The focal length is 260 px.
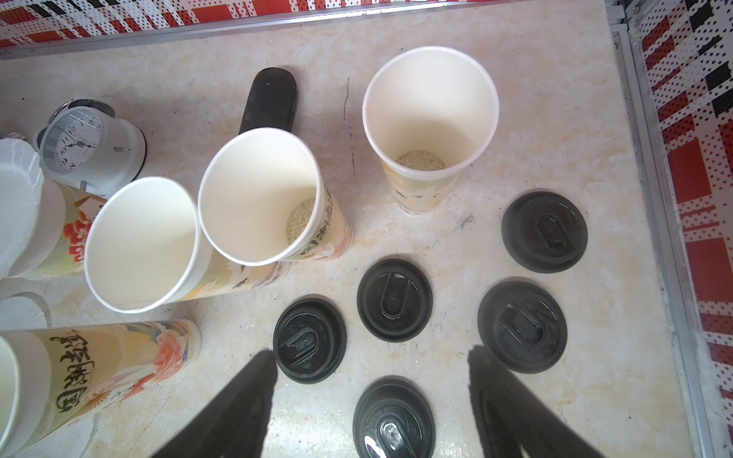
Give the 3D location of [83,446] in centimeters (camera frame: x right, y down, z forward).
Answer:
(-36.2, 26.1, 32.5)

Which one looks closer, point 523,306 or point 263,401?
point 263,401

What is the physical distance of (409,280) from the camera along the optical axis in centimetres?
30.1

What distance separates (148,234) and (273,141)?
0.451 feet

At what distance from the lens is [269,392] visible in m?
0.09

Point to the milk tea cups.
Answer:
(430, 107)

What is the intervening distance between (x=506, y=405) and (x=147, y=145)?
54.1 centimetres

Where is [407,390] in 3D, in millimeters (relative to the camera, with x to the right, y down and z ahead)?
(43, 170, 283)

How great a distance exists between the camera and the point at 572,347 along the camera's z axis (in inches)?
11.06

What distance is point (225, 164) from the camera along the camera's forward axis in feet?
0.61

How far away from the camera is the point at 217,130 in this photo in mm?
398

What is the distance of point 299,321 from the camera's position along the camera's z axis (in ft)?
1.00

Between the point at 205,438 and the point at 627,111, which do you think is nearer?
the point at 205,438

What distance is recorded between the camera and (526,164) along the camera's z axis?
327 mm

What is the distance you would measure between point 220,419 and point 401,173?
15.1 cm

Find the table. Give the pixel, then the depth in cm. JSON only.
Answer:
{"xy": [456, 245], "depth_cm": 31.8}

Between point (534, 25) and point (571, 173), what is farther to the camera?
point (534, 25)

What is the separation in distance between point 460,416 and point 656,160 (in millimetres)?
395

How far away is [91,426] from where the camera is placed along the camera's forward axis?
0.33m
